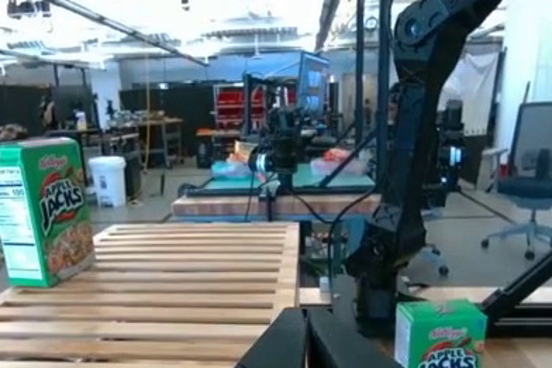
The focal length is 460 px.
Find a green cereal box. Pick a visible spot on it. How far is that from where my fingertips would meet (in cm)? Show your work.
Where the fingertips would meet: at (310, 330), depth ≈ 11.0 cm
Green cereal box: at (34, 169), depth ≈ 37.3 cm
Ahead = object depth - fingertip depth = 37.3 - 11.0 = 26.3 cm
Right of the fingertips ≈ -20.2 cm
Down from the fingertips ≈ -8.5 cm
Distance = √(ahead² + right² + down²) = √(26.3² + (-20.2)² + (-8.5)²) = 34.2 cm
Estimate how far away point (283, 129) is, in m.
1.709
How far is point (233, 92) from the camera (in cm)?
519.1
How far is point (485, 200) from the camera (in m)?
4.773
